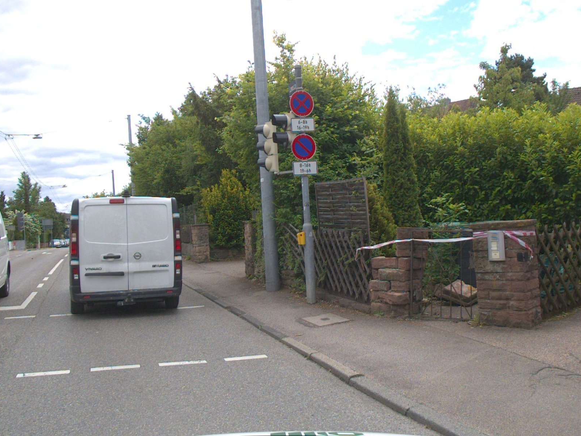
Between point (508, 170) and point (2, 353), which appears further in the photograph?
point (508, 170)

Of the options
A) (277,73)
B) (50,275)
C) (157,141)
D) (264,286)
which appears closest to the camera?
(264,286)

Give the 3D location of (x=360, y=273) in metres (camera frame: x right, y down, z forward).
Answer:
(1.04, 0.79, 8.80)

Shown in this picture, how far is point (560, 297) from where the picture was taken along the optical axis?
7473mm

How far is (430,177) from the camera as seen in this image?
1188cm

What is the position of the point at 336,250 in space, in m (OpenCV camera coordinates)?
(0.74, 0.50, 9.50)

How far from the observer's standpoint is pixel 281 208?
12.4 metres

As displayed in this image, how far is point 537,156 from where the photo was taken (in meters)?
10.4

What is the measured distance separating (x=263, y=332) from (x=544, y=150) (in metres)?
6.23

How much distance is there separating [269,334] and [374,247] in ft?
6.34

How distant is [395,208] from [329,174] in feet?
5.85

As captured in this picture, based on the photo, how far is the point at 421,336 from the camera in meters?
6.83

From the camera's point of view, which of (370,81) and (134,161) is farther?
(134,161)

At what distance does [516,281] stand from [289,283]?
512 cm

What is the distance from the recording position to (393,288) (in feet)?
26.6

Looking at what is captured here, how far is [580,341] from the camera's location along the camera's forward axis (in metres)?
6.03

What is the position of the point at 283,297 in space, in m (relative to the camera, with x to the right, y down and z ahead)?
(-0.12, 1.34, 10.45)

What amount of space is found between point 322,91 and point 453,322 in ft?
21.0

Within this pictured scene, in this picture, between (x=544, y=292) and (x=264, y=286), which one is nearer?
(x=544, y=292)

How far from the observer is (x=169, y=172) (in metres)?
26.9

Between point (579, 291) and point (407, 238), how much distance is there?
2.35 meters

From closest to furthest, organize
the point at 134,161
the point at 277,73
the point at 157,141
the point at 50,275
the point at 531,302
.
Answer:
the point at 531,302, the point at 277,73, the point at 50,275, the point at 157,141, the point at 134,161

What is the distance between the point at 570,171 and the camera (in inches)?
397
